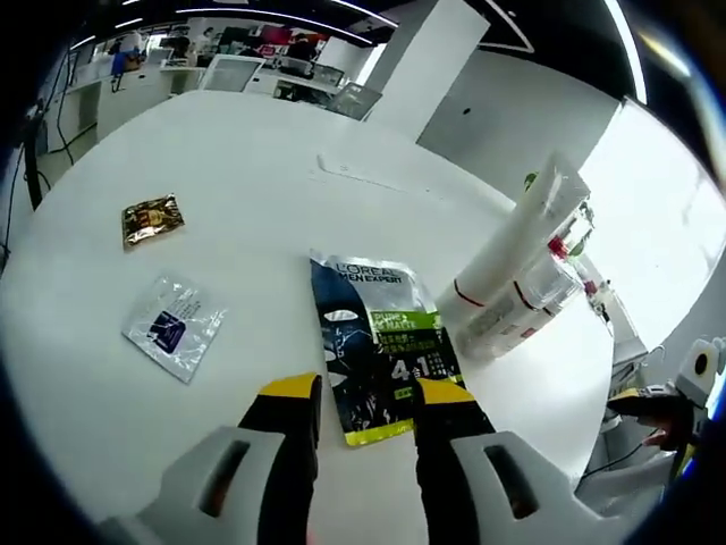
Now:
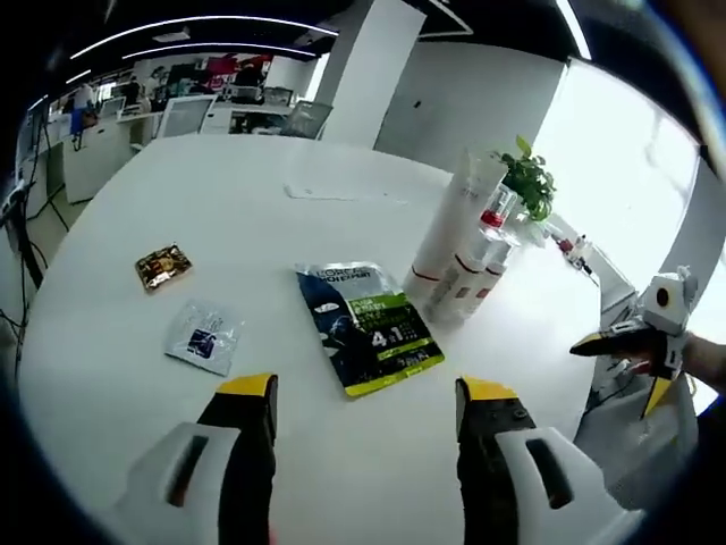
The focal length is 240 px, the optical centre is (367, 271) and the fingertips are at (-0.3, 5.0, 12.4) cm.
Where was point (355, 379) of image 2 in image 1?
[360, 423]
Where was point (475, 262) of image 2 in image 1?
[537, 297]
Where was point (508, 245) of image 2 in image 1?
[572, 284]
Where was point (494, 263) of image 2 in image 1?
[553, 302]
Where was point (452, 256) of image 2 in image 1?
[509, 281]
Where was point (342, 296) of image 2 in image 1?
[363, 304]
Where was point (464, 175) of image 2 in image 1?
[547, 188]
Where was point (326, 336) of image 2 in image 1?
[332, 356]
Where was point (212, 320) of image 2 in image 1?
[186, 303]
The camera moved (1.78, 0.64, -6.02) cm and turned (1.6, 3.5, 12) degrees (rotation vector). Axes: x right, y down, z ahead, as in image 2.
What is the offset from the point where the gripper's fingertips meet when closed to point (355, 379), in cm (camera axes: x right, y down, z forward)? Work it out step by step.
In image 1: (360, 423)
Lens distortion: too large to triangulate
Estimated depth ≈ 18.4 cm
Right of the camera ≈ -1.0 cm
Down from the camera ≈ 8.9 cm
From the fingertips = (right, down, depth) - fingertips = (-1.0, 8.9, 18.4) - (-0.3, 5.0, 12.4) = (-0.7, 3.9, 6.0) cm
Would the fingertips close on that exact spot? no
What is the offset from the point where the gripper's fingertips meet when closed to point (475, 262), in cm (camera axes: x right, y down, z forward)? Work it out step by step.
In image 1: (537, 297)
Lens distortion: too large to triangulate
Estimated depth ≈ 21.7 cm
Right of the camera ≈ 10.5 cm
Down from the camera ≈ -0.9 cm
From the fingertips = (right, down, depth) - fingertips = (10.5, -0.9, 21.7) - (-0.3, 5.0, 12.4) = (10.8, -5.9, 9.3) cm
Would the fingertips close on that exact spot? no
